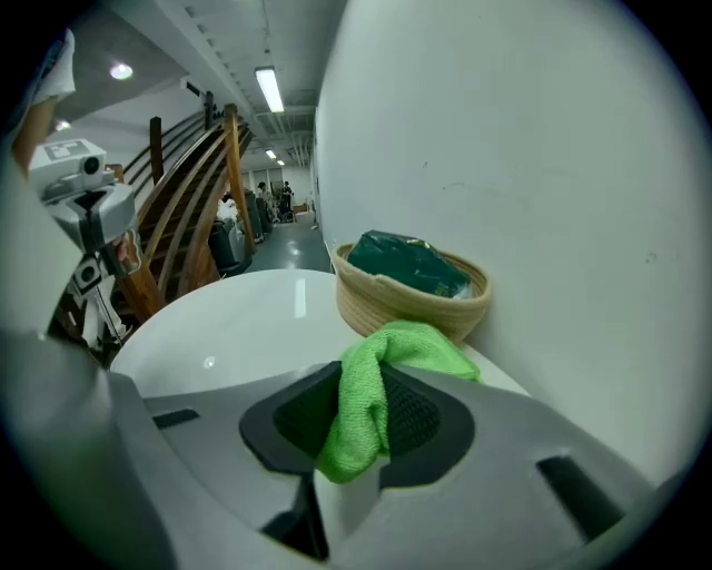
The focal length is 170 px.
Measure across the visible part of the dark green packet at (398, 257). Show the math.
Real size ≈ 15.6 cm
Edges: (356, 243), (470, 283)
Apparent size = √((470 - 356)² + (283 - 243)²) = 121 px
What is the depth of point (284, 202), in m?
4.051
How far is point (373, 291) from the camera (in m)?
0.180
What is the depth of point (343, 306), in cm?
24.3
